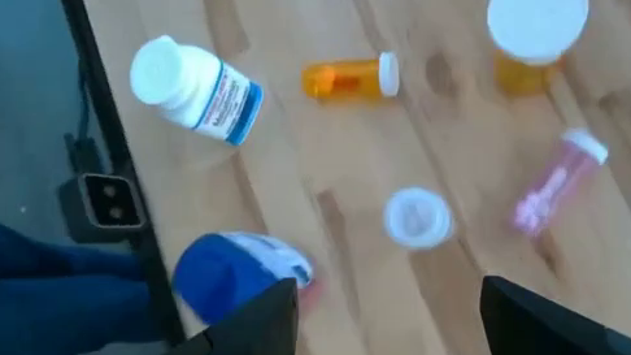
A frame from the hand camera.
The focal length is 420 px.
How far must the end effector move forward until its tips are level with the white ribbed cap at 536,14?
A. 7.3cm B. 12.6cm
B
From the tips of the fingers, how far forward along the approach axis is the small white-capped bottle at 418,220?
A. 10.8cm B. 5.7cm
A
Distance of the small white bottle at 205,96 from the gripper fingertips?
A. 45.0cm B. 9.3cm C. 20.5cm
C
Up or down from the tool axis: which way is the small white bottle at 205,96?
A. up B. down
A
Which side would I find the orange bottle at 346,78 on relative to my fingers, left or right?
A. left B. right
A
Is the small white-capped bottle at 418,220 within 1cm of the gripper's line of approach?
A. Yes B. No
B
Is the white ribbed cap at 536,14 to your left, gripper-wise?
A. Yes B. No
B
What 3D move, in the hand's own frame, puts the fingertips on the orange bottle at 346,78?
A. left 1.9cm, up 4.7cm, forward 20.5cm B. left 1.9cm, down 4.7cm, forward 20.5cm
A
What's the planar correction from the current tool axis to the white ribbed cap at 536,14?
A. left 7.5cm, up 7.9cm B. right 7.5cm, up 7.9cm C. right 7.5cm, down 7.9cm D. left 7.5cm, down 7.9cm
B
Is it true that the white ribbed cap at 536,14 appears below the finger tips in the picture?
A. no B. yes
A
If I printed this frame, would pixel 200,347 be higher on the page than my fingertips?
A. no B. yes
A
